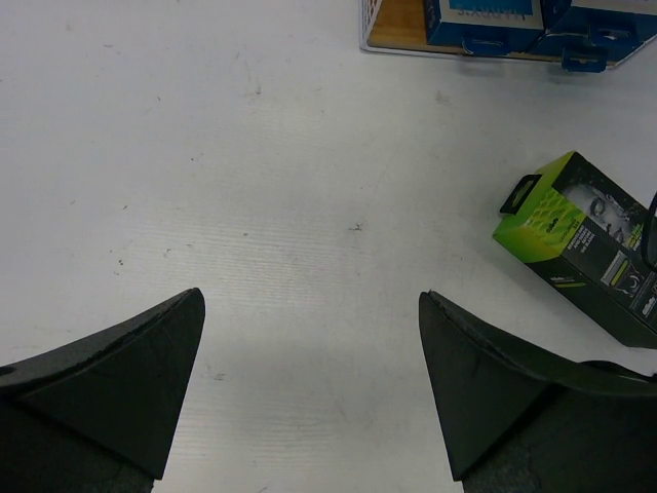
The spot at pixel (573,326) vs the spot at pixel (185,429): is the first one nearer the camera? no
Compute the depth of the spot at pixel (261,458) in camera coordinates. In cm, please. 35.2
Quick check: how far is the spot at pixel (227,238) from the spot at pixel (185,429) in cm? 17.2
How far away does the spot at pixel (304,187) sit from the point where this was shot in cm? 39.5
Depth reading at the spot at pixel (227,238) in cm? 37.8
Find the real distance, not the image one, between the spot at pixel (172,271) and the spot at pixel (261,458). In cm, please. 18.4
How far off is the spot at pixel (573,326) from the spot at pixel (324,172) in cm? 29.7
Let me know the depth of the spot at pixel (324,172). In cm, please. 39.9
